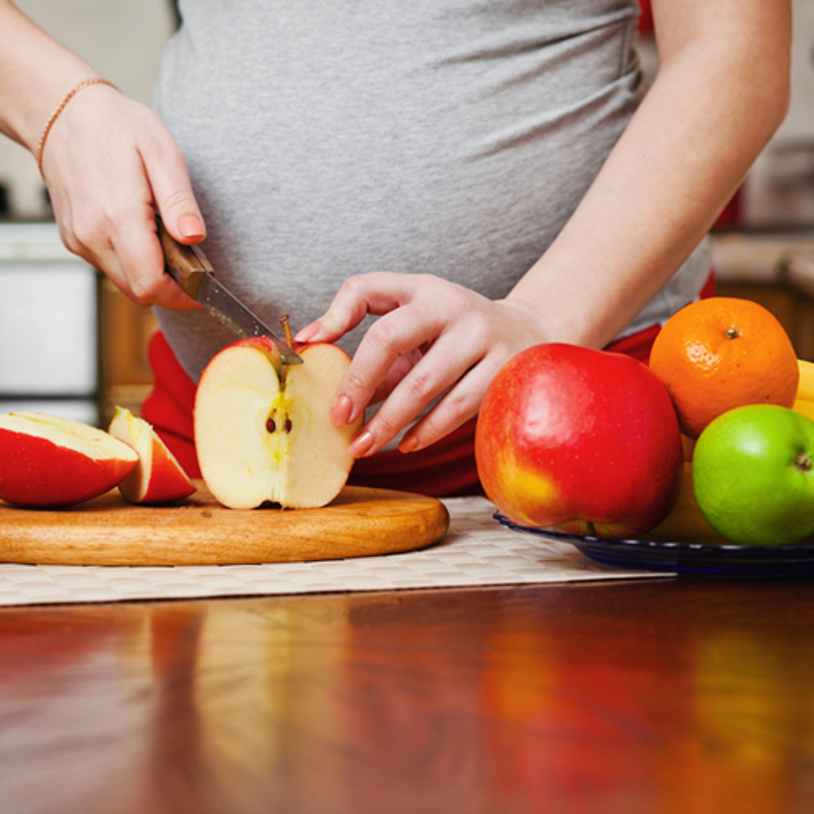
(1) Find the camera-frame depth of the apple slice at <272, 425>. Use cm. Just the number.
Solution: 78.3
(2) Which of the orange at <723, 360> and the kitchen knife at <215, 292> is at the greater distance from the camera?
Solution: kitchen knife
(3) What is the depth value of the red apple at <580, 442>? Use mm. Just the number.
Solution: 641
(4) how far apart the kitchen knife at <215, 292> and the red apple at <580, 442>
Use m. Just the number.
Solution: 0.233
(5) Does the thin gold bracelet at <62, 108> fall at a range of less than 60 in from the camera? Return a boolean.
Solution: True
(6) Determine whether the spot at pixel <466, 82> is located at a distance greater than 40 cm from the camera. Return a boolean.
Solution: True
